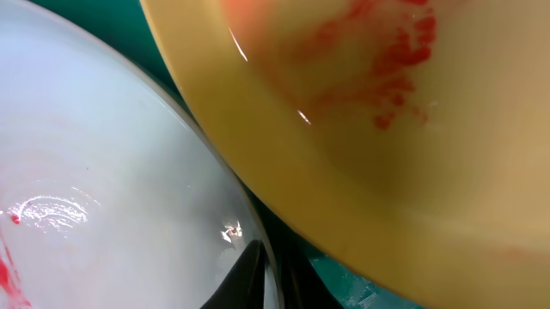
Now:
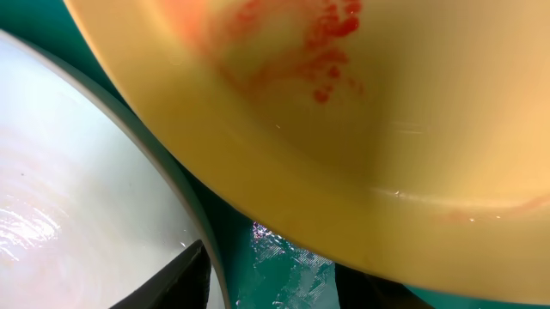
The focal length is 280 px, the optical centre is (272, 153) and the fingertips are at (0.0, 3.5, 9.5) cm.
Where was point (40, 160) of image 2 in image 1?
[104, 156]
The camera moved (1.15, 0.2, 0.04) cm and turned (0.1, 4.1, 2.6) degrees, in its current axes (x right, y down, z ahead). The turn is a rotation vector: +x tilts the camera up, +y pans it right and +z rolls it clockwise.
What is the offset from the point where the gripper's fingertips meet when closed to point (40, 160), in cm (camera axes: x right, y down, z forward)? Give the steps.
Match in image 1: (104, 156)
Lens distortion: small
Corrected for the turn = (104, 156) rotated by (-0.1, -4.1, -2.6) degrees = (76, 165)
Disparity in x = 76 - 40 = 36 px
Pixels from centre = 76 - 272 = -196 px
Depth = (focal length * move right - pixels from centre * move ahead) / disparity = (280 * 1.15 - (-196) * 0.04) / 36 = (322 - (-7.84)) / 36 = 329.84 / 36 = 9.2 cm
Right of the camera = (x - centre x) * depth / focal length = (40 - 272) * 9.2 / 280 = -7.6 cm
Down from the camera = (y - centre y) * depth / focal length = (160 - 153) * 9.2 / 280 = 0.2 cm
Offset = (right, down, depth) - fingertips = (-7.6, 0.2, 9.2) - (0.0, 3.5, 9.5) = (-7.6, -3.3, -0.3) cm
If I closed now, would that point be between the fingertips? no
